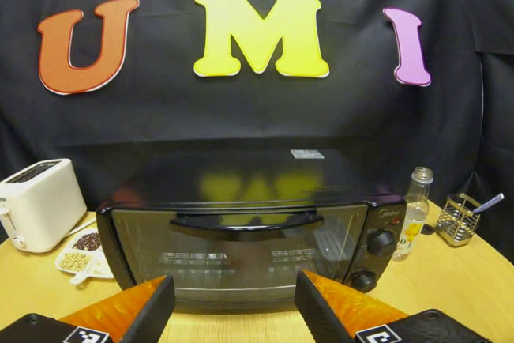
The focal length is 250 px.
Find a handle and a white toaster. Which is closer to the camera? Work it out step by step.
Handle: pixel (199, 225), depth ≈ 20.4 cm
White toaster: pixel (38, 201), depth ≈ 34.8 cm
Comparison: 20.4 < 34.8
Answer: handle
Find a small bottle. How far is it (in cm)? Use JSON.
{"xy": [417, 197], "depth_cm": 31.4}
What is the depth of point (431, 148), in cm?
60.1
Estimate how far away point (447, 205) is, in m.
0.389
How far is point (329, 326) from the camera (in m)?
0.082
